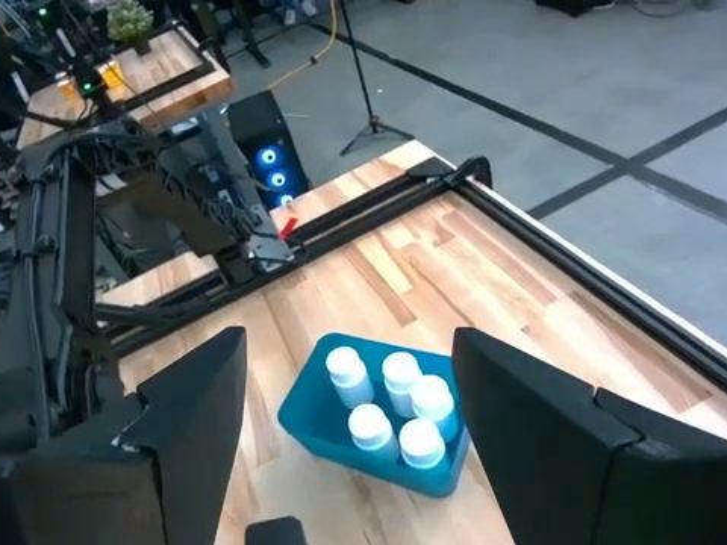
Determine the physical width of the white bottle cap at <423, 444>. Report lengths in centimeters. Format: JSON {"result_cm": 3.8}
